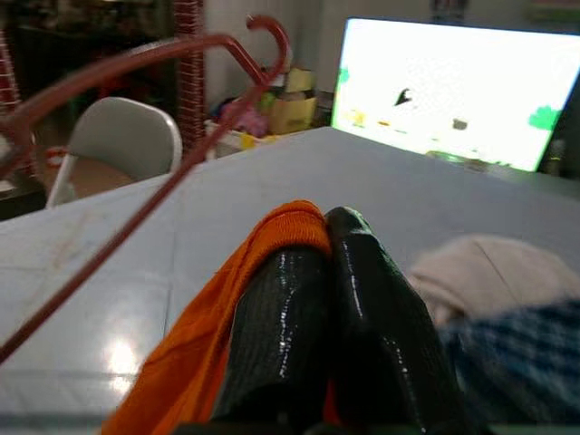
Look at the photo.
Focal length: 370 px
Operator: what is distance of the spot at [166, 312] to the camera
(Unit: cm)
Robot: 29.3 cm
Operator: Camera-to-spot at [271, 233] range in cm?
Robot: 7.5 cm
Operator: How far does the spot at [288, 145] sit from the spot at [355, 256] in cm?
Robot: 70.8 cm
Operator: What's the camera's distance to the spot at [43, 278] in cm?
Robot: 31.2 cm
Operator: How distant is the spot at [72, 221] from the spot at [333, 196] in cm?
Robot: 32.4 cm
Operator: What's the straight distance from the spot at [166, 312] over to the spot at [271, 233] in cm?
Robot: 24.9 cm
